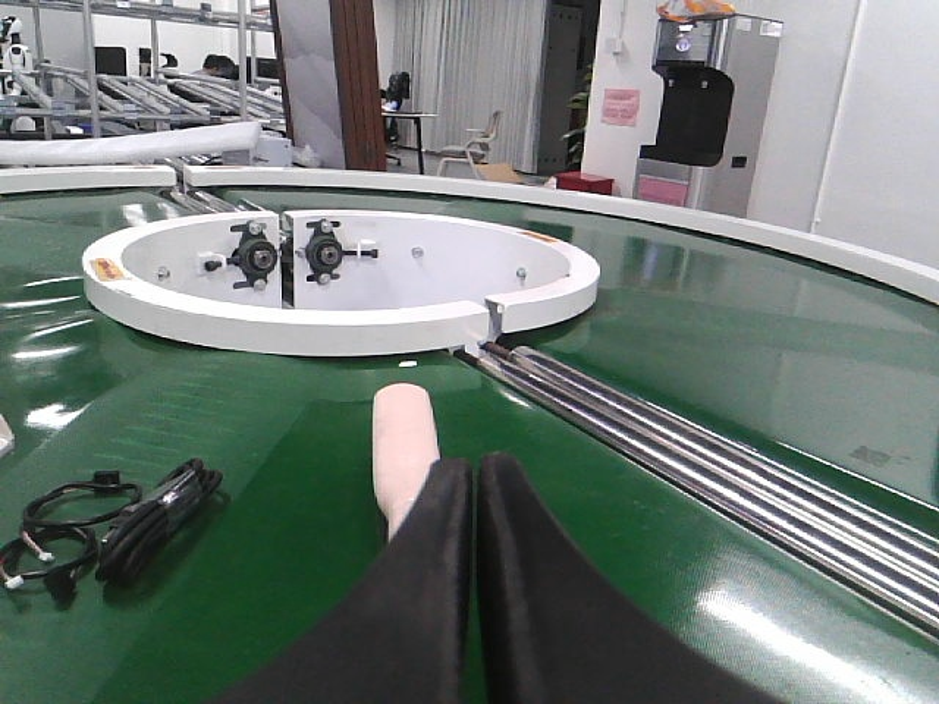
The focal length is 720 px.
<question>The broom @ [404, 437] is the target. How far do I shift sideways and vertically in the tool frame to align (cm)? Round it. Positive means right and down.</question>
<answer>(-4, 14)</answer>
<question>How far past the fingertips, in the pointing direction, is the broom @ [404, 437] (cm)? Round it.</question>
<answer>27</answer>
